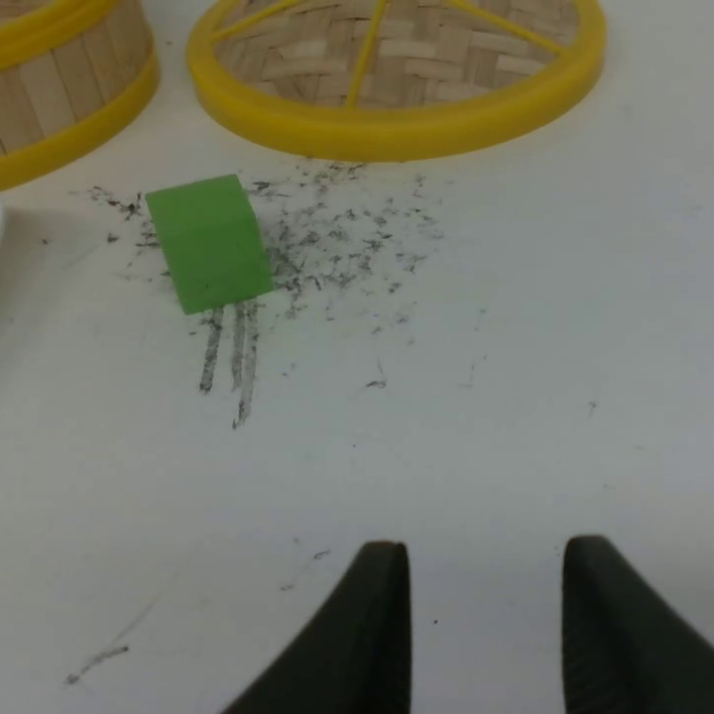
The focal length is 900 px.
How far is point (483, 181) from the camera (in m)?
0.40
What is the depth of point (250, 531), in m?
0.27
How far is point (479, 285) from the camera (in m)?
0.34
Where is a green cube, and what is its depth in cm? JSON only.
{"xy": [203, 214], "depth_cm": 32.7}
